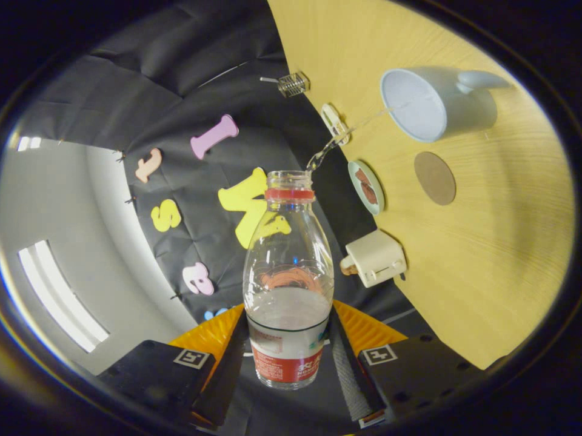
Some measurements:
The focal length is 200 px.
Prompt: What's the distance from my viewpoint to the round brown coaster @ column 434, row 177? Roughly is fine.
Response: 23 centimeters

Prompt: Estimate the camera's range to pixel column 147, row 194. Roughly is fine.
Response: 110 centimeters

Prompt: closer one? the thin stream @ column 352, row 130 / the small green dish @ column 366, row 186
Response: the thin stream

Prompt: What's the spatial distance between pixel column 147, row 194 and the thin stream @ column 352, row 130? Roughly is fine.
Response: 132 centimeters

Prompt: Figure out whether pixel column 342, row 323 or pixel column 154, row 317 is nearer the camera.
Response: pixel column 342, row 323

Prompt: is pixel column 291, row 118 behind pixel column 439, row 142 depth-wise
Response: yes

Prompt: From where this photo was taken, how far away is pixel column 282, row 140? Roughly is fine.
Response: 83 centimeters

